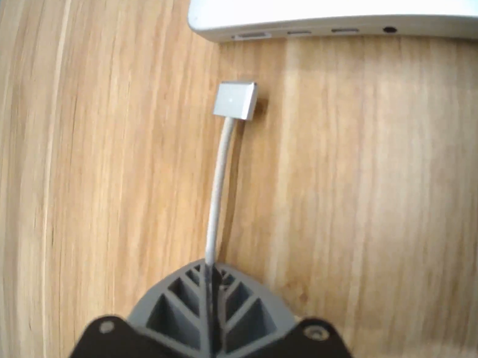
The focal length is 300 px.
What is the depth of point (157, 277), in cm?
14.2
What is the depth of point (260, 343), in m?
0.070
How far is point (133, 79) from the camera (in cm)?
16.1
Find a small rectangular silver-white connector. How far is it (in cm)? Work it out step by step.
Pixel: (237, 96)
Opposite edges: (232, 117), (239, 81)
Size in pixels = √((239 − 232)² + (117 − 81)²) = 37 px
True size ≈ 1.3 cm
Depth = focal length × true size / size in pixels = 300 × 1.3 / 37 = 10.5 cm
